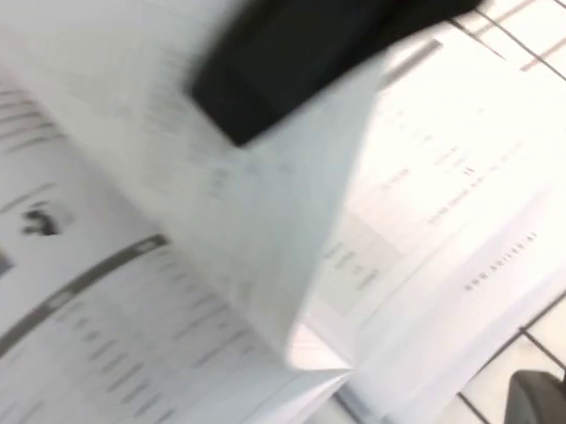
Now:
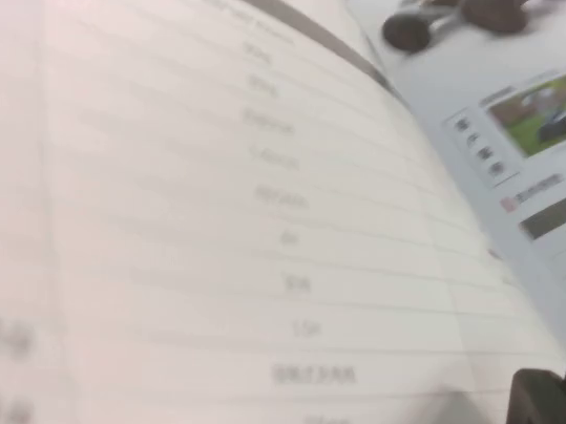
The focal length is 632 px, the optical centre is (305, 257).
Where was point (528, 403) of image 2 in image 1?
on the gripper
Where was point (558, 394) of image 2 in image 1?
on the gripper
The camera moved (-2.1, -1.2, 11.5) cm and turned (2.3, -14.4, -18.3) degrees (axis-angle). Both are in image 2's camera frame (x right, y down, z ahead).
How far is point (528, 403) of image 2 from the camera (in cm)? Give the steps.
Match in image 1: it moves with the camera, so can't triangulate
Depth: about 10.0 cm
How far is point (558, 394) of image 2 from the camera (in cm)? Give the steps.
Match in image 1: it moves with the camera, so can't triangulate
Depth: about 10.0 cm
